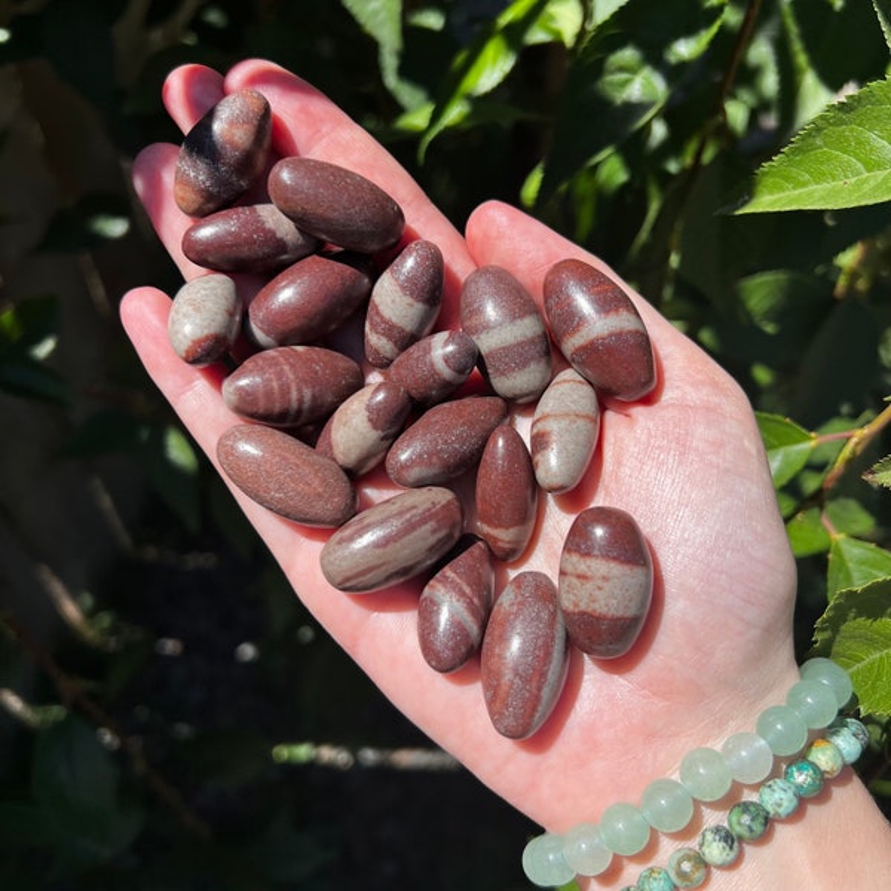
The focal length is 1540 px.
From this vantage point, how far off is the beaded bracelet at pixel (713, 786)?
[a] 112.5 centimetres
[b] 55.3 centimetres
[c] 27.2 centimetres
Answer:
[c] 27.2 centimetres
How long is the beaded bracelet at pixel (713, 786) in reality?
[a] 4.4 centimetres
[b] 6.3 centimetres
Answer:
[b] 6.3 centimetres
